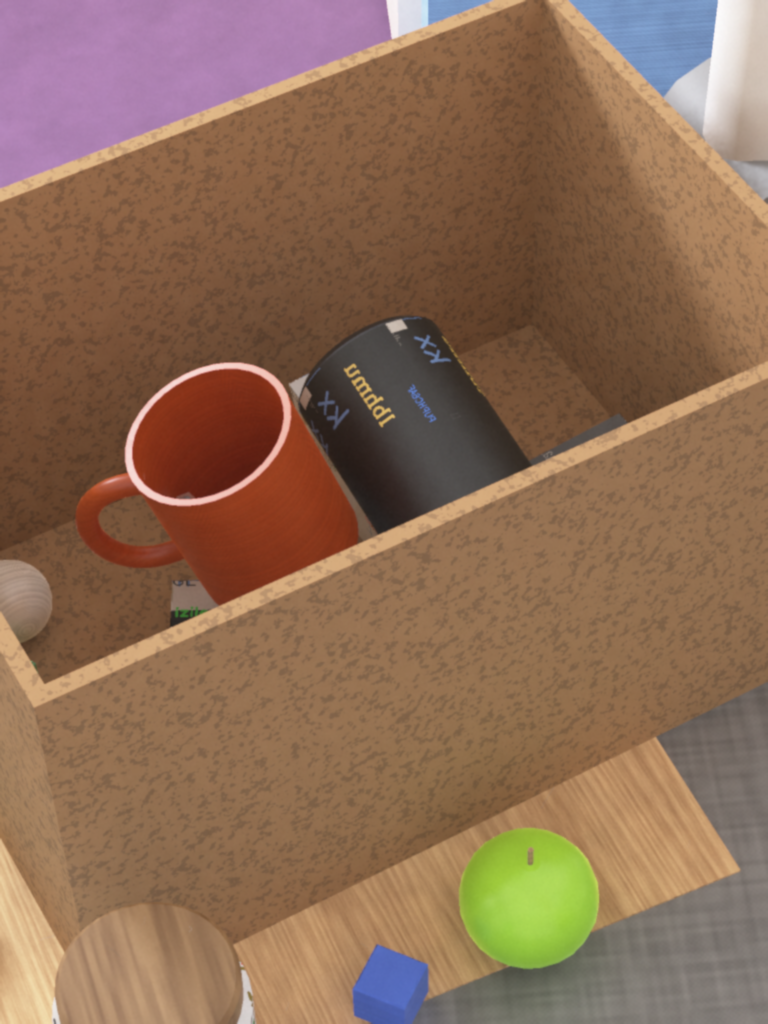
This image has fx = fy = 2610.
From the lens, the mug at (211,457) is about 1146 millimeters away.
From the lens, the block at (390,988) is about 1093 millimeters away.
From the lens, the can at (405,421) is about 1139 millimeters away.
From the lens, the spot at pixel (72,437) is about 1249 millimeters away.
From the lens, the spot at pixel (140,851) is about 1048 millimeters away.
From the lens, the spot at pixel (399,508) is about 1135 millimeters away.
